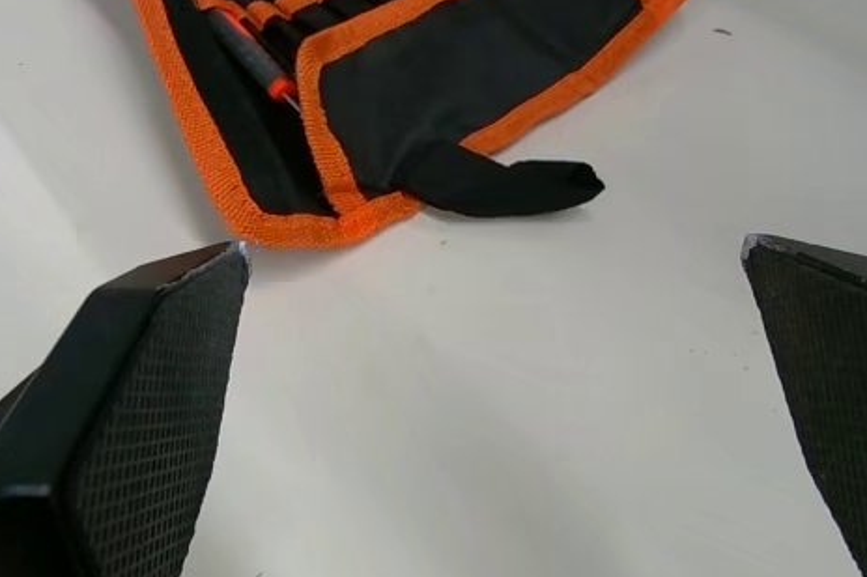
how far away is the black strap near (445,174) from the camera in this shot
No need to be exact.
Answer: That's 23 cm.
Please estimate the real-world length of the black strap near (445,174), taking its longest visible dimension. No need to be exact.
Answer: Around 6 cm, longest side.
